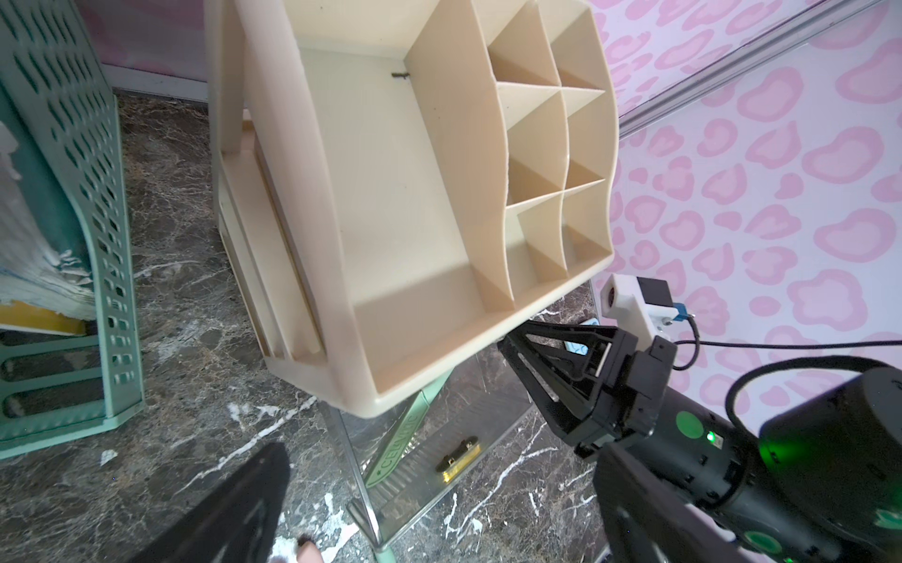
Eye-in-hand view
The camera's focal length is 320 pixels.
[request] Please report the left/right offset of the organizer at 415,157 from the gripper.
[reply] 13 mm to the left
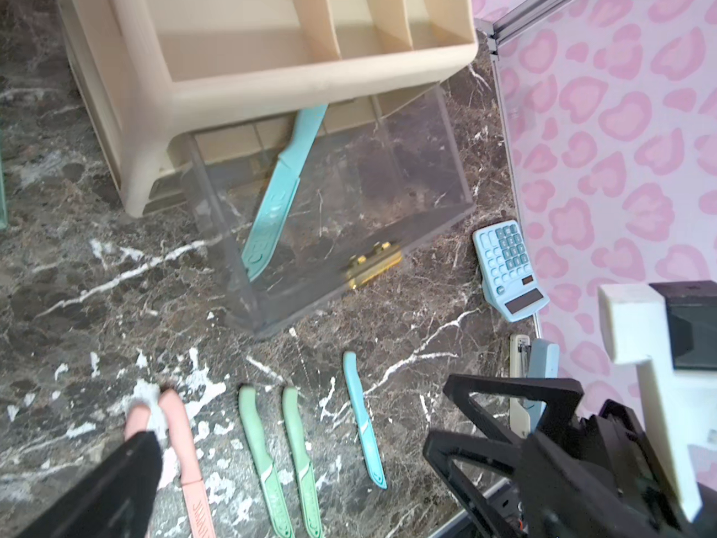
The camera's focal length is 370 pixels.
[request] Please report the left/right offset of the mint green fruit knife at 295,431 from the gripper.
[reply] 45 mm to the left
